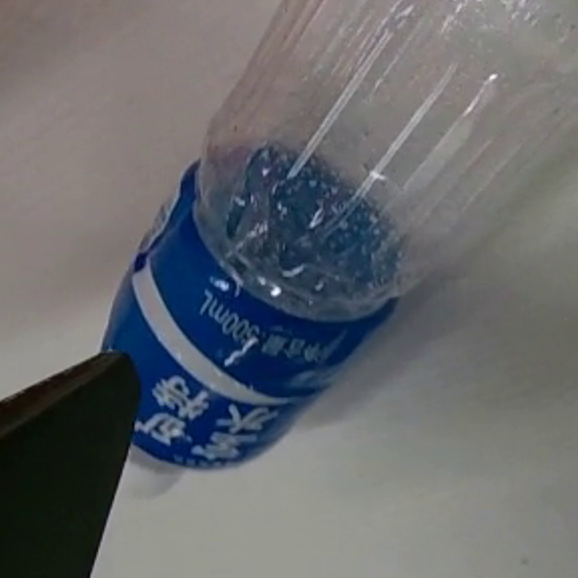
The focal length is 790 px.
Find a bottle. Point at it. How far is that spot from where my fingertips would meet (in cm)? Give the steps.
Where the fingertips would meet: at (370, 384), depth ≈ 14.9 cm
Bottle: at (458, 13), depth ≈ 19.3 cm
Forward = object depth − fingertip depth = 19.3 − 14.9 = 4.4 cm
Right of the fingertips ≈ 2.0 cm
Down from the fingertips ≈ -8.6 cm
Straight-line distance = √(forward² + right² + down²) = √(4.4² + 2.0² + (-8.6)²) = 9.9 cm
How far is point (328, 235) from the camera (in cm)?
19.1
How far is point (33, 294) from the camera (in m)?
0.272
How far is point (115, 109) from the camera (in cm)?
23.2
